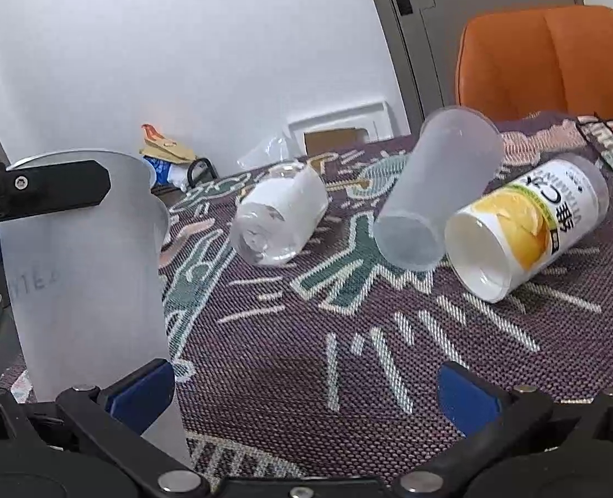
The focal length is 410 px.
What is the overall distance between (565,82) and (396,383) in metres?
0.749

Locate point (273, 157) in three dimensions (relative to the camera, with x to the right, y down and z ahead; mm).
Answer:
(-139, -395, 1742)

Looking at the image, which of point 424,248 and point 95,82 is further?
point 95,82

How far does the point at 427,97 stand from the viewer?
62.98 inches

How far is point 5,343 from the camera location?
1.280 meters

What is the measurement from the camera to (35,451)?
5.4 cm

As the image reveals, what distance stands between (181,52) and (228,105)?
357mm

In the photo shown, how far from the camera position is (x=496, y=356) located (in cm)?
21.1

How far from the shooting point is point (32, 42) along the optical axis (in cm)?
180.3

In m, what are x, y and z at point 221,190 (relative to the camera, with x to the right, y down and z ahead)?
(-0.129, -0.090, 0.619)

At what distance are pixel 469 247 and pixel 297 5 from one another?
163.7 centimetres

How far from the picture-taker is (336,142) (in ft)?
5.769

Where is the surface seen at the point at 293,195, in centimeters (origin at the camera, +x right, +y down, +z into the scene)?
(-1.1, -4.7, 36.6)

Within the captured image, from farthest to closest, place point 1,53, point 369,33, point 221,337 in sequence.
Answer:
1. point 1,53
2. point 369,33
3. point 221,337

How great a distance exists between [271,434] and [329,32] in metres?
1.680

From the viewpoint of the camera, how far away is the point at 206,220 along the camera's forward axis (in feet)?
1.739

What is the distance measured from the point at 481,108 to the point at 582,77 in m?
0.247

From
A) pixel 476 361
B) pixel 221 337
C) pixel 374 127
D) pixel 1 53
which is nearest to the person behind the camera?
pixel 476 361

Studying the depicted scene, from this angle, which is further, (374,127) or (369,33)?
(374,127)

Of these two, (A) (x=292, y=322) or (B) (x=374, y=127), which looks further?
(B) (x=374, y=127)

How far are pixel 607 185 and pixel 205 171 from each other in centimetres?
187.9

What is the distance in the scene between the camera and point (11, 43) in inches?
71.70

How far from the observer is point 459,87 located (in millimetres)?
667
